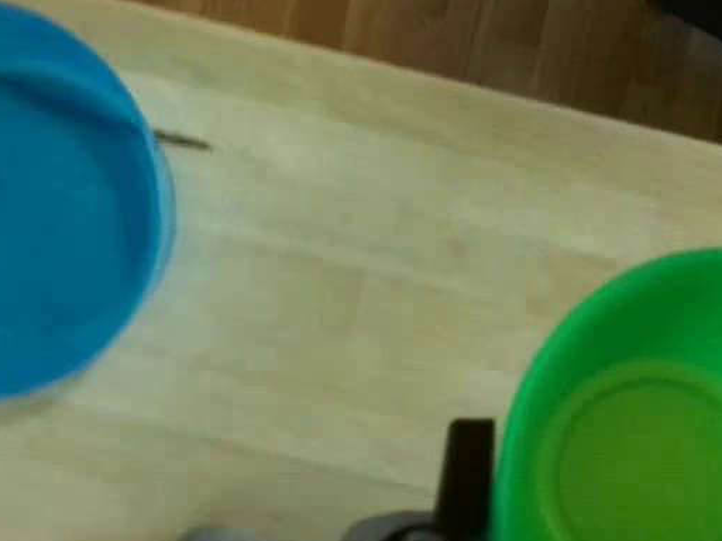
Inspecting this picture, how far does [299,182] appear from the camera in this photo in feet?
1.16

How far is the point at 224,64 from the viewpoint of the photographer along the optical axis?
0.36m

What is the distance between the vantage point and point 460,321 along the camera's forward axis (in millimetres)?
347

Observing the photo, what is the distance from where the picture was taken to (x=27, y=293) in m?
0.37

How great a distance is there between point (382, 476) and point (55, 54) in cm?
17.0

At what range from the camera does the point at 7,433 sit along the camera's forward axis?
0.37 m

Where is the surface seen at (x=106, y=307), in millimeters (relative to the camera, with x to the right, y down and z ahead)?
(-84, 13, 363)

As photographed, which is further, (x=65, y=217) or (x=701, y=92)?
(x=701, y=92)

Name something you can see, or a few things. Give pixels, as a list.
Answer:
- green cup (715, 414)

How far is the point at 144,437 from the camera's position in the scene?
0.37m

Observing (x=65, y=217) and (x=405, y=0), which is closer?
(x=65, y=217)

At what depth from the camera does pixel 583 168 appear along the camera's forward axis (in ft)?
1.11

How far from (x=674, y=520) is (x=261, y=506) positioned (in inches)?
7.64

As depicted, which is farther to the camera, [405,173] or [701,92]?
[701,92]

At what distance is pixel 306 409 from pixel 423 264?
0.209 ft

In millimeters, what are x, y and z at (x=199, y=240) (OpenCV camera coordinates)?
(-53, -9, 361)

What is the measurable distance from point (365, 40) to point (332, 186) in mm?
925

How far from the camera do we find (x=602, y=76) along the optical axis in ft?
3.93
